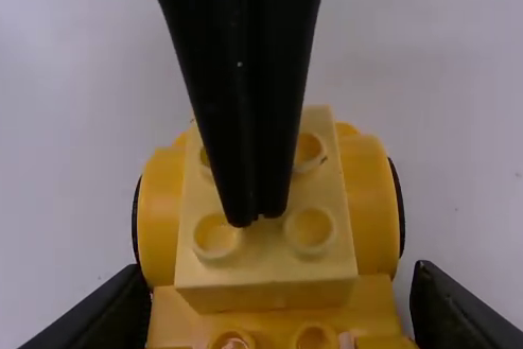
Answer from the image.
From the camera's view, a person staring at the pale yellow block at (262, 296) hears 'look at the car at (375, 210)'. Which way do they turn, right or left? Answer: Right.
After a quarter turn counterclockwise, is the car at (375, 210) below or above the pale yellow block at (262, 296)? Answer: Above.
